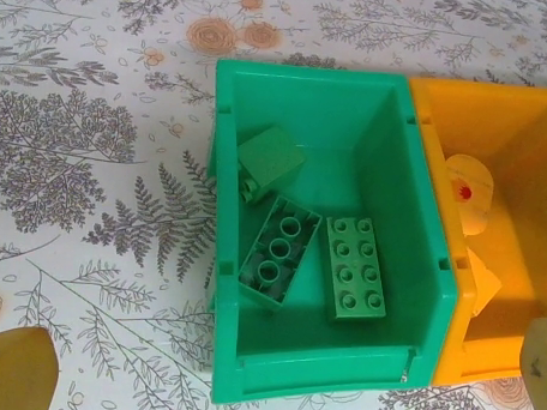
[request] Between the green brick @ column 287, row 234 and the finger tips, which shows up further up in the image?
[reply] the green brick @ column 287, row 234
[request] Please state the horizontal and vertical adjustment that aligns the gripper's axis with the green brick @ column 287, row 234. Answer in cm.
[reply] 0.3 cm right / 9.4 cm down
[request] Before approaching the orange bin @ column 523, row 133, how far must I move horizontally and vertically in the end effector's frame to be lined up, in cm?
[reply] 17.7 cm right / 4.9 cm down
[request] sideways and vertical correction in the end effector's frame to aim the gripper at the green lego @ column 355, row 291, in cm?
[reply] 4.4 cm right / 11.6 cm down
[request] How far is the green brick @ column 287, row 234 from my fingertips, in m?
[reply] ~0.209 m
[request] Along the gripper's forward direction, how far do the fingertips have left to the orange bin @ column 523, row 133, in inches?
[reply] ~9.9 in
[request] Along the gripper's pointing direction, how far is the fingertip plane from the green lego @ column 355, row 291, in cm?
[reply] ~15.5 cm
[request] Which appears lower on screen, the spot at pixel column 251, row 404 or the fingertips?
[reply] the spot at pixel column 251, row 404
